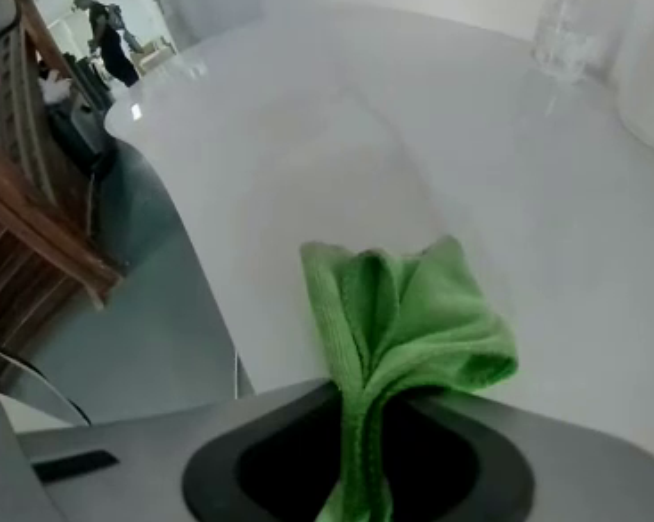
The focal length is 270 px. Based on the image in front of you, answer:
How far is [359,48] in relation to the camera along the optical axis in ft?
1.080

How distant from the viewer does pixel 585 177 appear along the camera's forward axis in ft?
0.470

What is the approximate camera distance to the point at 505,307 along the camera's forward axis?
0.396ft

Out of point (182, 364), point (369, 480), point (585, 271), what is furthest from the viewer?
point (182, 364)

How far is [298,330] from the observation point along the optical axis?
0.470ft

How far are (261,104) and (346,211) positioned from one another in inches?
8.18

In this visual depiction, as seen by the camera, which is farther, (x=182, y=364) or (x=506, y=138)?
(x=182, y=364)

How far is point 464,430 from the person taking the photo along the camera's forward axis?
0.195ft

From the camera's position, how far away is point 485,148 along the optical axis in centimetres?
17.7

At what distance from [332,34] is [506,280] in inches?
19.80

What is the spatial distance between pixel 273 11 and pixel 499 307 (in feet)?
4.055

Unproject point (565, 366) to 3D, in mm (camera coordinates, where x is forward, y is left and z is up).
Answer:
(98, -115, -54)

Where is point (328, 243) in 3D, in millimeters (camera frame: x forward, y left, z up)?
(166, -1, 11)

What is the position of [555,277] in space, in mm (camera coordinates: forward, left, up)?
(119, -127, -10)

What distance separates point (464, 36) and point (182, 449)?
0.525m

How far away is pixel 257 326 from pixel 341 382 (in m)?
0.071

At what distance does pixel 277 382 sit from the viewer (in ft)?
0.433

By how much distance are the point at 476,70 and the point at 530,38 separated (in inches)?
7.33

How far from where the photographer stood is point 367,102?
0.242 meters

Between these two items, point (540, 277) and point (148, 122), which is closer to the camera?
point (540, 277)

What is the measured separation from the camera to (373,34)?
35.9 cm

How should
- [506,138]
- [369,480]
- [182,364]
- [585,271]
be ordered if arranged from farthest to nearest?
[182,364] → [506,138] → [585,271] → [369,480]
